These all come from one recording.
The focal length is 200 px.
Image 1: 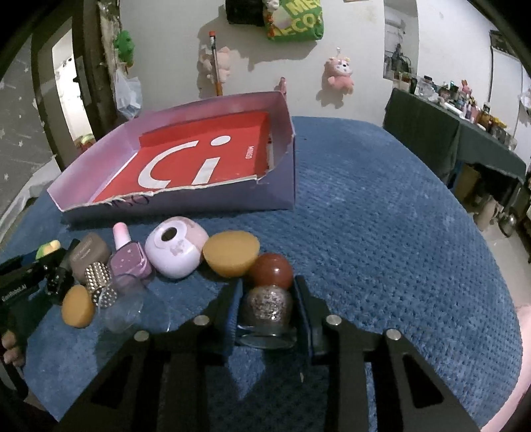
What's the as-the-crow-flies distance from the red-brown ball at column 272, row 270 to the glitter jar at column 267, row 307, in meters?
0.02 m.

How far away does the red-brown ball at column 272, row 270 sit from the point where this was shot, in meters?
0.11 m.

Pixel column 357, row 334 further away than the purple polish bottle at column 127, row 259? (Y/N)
N.

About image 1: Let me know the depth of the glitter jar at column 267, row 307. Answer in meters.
0.10 m.

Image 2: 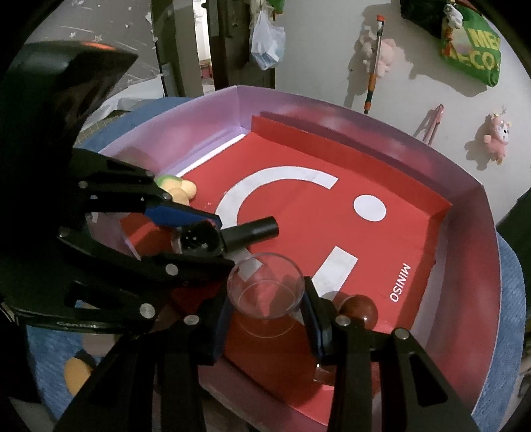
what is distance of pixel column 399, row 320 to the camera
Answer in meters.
0.11 m.

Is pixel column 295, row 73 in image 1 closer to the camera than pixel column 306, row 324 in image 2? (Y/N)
N.

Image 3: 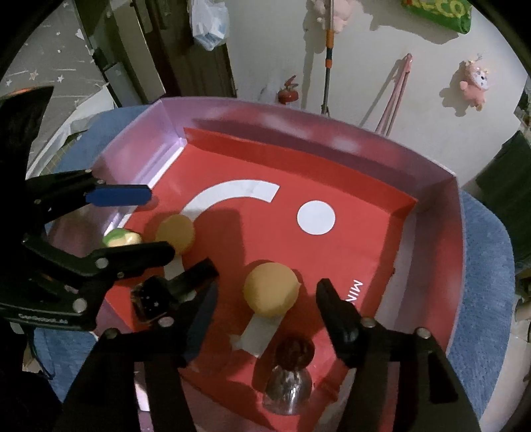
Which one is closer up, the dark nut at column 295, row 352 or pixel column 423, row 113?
The dark nut at column 295, row 352.

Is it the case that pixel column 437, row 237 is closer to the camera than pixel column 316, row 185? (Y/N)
Y.

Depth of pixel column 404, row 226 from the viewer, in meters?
0.15 m.

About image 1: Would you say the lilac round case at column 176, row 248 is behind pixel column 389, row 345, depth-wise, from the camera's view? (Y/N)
Y.

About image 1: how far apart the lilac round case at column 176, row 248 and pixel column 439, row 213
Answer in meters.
0.26 m.

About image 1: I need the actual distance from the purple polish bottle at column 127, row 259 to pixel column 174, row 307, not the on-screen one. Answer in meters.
0.05 m.

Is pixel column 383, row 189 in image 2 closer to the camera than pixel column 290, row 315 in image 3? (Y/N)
N.

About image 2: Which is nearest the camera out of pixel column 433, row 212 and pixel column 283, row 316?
Pixel column 283, row 316.

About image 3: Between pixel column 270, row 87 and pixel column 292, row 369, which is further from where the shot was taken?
Pixel column 270, row 87.

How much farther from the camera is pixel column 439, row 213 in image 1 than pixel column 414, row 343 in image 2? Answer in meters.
0.11 m.

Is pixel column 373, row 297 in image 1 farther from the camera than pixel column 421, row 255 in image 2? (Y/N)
N.

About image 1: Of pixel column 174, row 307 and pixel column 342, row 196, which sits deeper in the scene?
Pixel column 342, row 196.

